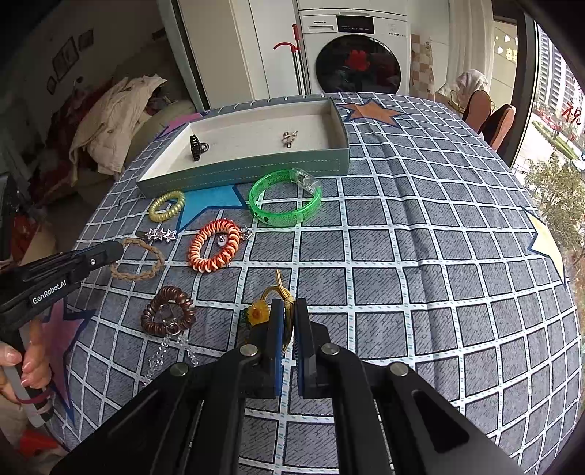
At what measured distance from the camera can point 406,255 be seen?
0.175 meters

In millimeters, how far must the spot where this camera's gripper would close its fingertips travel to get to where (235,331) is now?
57

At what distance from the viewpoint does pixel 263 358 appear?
0.071m

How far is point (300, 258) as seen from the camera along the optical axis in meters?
0.189

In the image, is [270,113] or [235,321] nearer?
[235,321]

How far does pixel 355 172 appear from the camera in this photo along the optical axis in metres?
0.248

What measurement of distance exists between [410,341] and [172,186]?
317mm

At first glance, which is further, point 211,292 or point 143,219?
point 143,219

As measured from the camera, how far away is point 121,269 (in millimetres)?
216

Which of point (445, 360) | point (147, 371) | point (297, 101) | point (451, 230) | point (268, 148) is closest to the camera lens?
point (445, 360)

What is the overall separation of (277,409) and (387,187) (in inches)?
9.21

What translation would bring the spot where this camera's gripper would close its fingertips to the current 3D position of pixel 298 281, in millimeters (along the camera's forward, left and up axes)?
(47, -8, 12)

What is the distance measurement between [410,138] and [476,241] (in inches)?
8.21

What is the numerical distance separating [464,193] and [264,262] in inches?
9.78

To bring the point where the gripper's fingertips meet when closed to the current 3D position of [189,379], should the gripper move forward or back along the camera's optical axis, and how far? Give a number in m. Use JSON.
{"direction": "back", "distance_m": 0.072}

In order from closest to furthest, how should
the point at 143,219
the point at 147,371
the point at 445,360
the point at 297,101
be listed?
the point at 445,360 < the point at 147,371 < the point at 143,219 < the point at 297,101

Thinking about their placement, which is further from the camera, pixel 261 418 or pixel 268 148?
pixel 268 148

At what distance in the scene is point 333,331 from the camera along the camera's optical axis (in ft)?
0.491

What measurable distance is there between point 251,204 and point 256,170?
2.11 inches

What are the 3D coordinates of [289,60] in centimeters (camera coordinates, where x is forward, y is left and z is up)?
(97.9, -2.0, 111.3)

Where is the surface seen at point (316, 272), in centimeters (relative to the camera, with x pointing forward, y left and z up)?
(18.0, -2.4, -1.8)

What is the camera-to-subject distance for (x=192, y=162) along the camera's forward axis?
0.322 meters

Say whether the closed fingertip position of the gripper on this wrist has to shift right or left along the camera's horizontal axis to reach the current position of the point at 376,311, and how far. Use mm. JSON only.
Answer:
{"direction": "right", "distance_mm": 65}

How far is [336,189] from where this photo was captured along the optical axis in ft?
0.765

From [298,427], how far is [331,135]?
0.356m

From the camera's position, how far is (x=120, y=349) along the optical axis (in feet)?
0.517

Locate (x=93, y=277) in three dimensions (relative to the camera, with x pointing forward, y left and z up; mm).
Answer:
(220, 262, -38)
